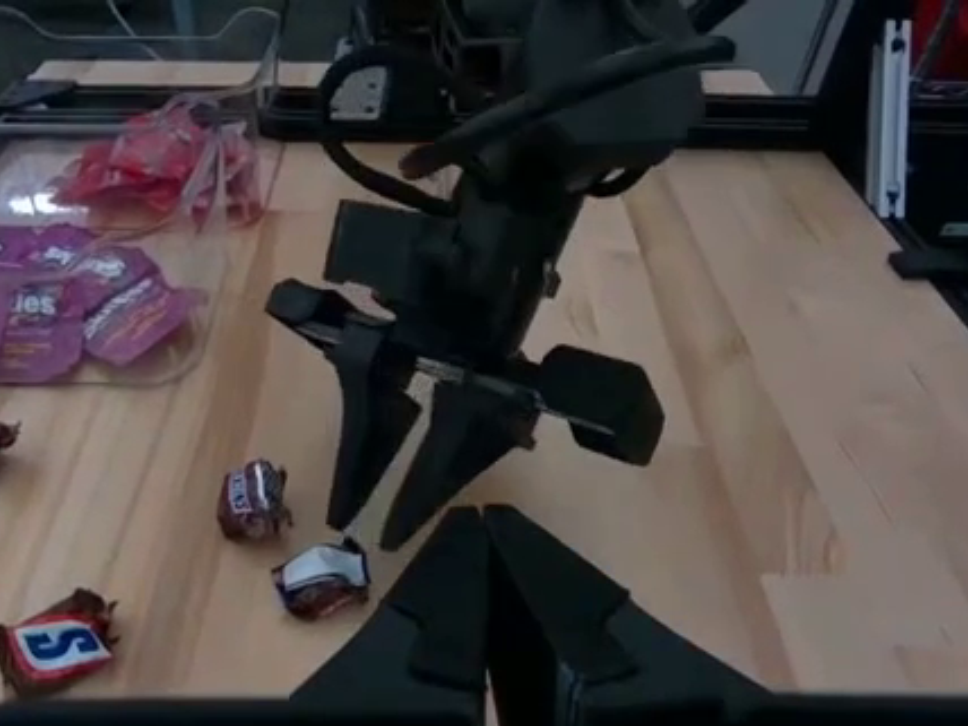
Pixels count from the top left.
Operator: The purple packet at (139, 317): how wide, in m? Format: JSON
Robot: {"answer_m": 0.063}
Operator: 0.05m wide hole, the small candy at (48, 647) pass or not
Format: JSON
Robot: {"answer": true}
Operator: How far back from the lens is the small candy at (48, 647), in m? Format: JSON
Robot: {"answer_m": 0.292}
